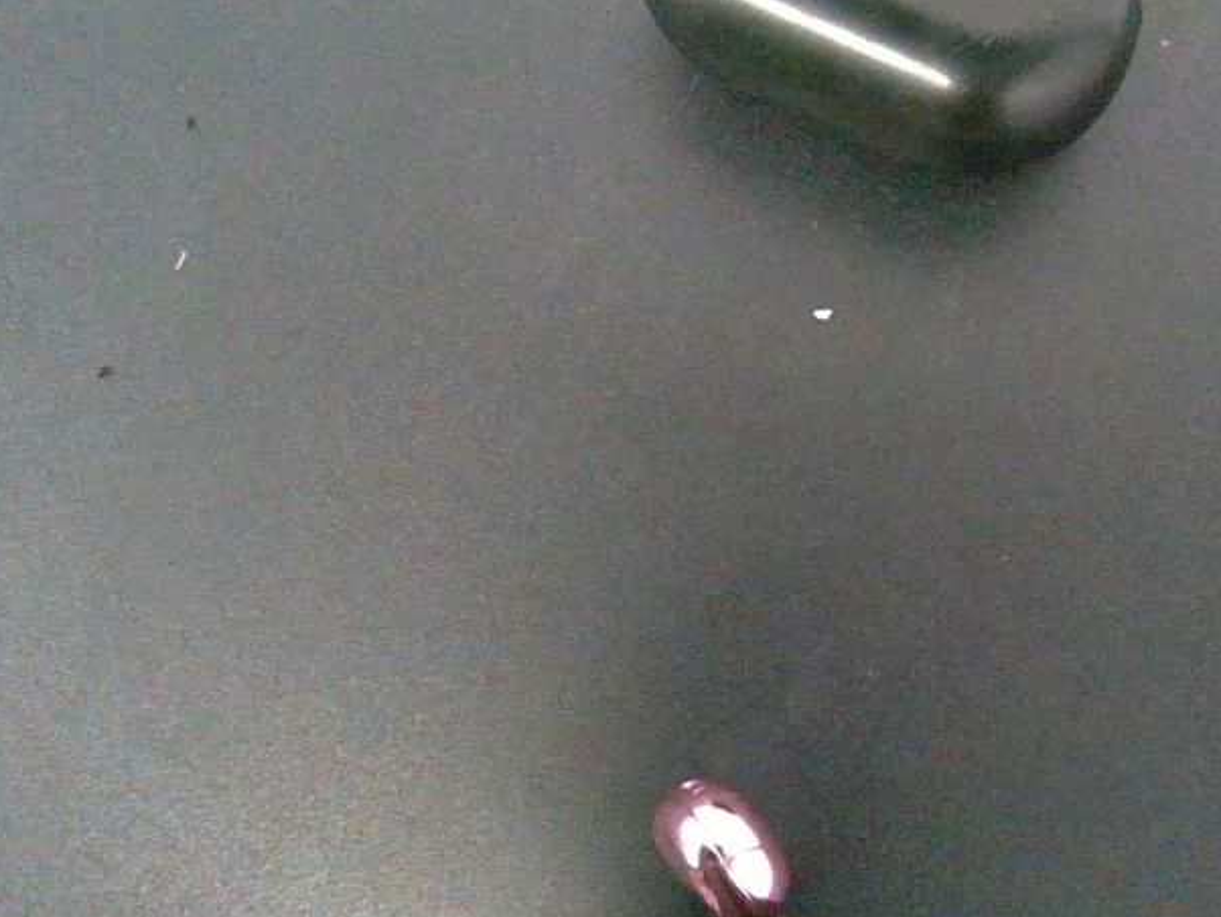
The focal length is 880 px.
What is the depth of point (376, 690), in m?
0.12
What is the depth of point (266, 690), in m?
0.12
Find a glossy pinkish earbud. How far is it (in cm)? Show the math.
Location: (719, 847)
Endpoints: (671, 793), (782, 915)
Apparent span = √((782 - 671)² + (915 - 793)²) = 165 px
Actual span ≈ 2.0 cm
Distance from the camera = focal length · actual span / apparent span = 880 · 2.0 / 165 = 10.7 cm
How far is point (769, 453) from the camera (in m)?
0.12
